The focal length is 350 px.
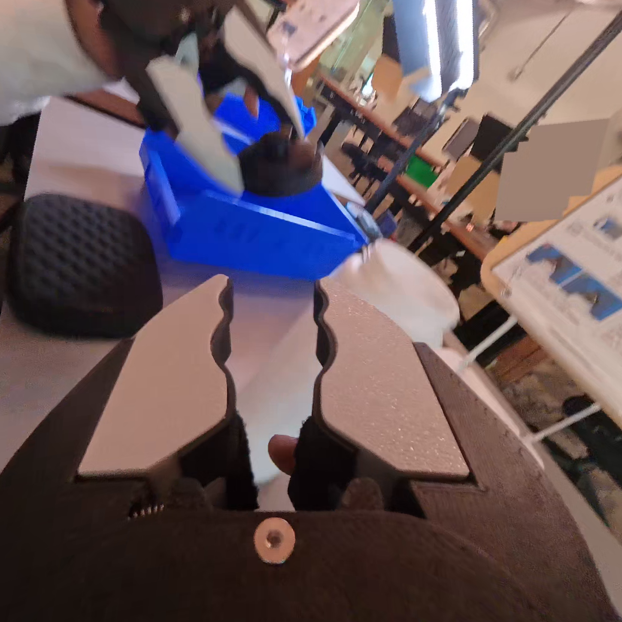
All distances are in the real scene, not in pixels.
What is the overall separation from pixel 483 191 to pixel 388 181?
1.171 m

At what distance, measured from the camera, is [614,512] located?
2.318 m

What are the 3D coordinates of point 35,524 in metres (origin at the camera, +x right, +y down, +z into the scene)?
(-0.044, 0.034, 0.051)

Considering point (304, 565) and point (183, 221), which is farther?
point (183, 221)

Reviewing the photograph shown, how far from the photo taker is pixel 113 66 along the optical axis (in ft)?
0.736

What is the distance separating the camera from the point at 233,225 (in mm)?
395

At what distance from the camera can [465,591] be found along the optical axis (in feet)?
0.161

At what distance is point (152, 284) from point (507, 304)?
48.9 cm

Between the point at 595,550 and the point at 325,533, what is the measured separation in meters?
0.654

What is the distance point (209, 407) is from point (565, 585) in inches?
2.51

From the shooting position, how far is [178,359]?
84mm

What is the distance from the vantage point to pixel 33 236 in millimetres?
279

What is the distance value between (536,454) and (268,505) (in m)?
0.519

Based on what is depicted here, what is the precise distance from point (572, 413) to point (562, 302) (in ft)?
4.996

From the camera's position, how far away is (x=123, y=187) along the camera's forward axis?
0.437 metres

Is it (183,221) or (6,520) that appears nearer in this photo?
(6,520)

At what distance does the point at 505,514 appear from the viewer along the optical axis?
0.205 ft

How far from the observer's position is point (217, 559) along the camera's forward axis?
48 millimetres

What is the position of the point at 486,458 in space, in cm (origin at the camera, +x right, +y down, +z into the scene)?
(3.3, 2.8, 7.1)

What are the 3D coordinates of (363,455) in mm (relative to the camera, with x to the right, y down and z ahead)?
(9, 27, 68)
